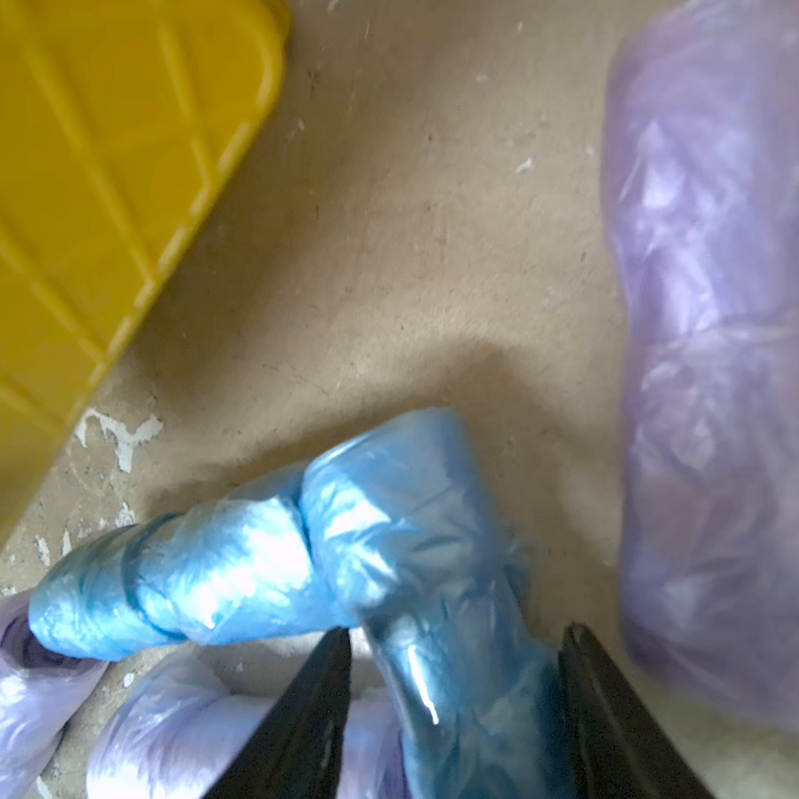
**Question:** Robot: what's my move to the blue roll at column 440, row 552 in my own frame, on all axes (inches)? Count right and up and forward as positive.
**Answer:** (-0.1, 0.8, 0.2)

